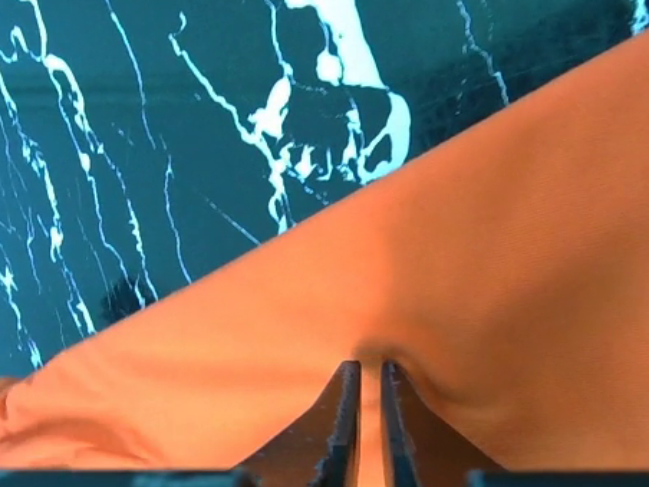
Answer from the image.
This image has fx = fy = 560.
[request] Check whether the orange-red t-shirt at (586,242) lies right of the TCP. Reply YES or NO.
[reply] YES
